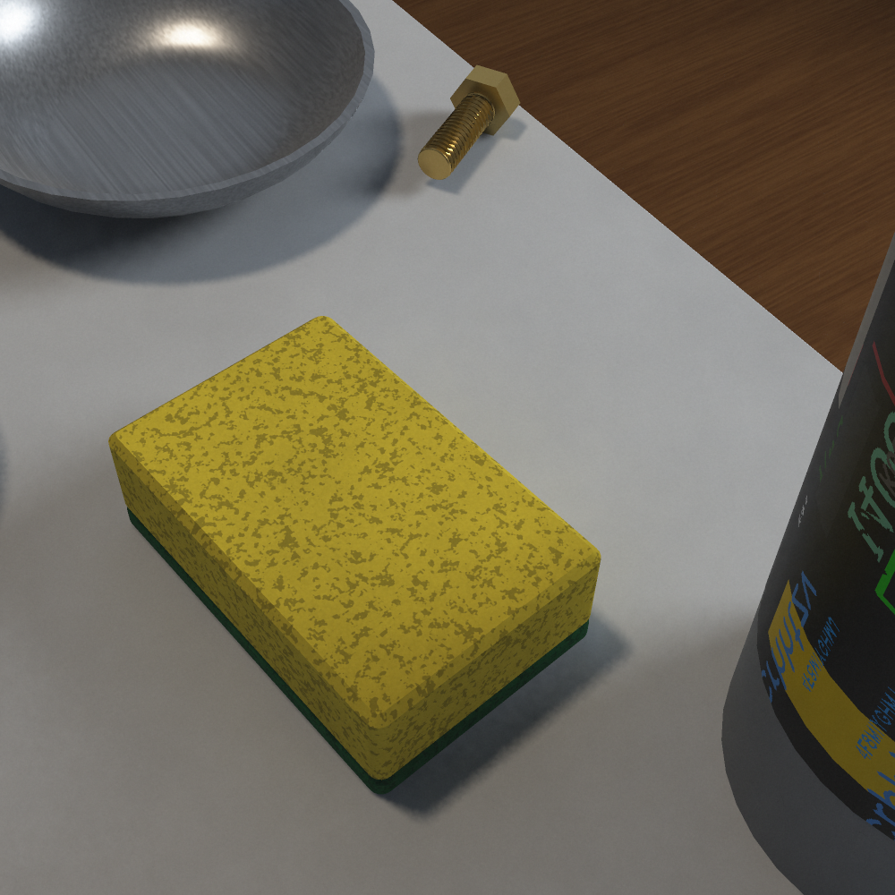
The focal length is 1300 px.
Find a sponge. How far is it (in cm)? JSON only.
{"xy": [356, 546], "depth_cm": 28.3}
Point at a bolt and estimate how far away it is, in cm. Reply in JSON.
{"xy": [469, 120], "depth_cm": 41.3}
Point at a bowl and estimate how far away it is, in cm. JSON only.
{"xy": [172, 98], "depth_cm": 43.4}
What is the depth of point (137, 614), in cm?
30.9
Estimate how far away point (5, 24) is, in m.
0.429
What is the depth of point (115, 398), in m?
0.353
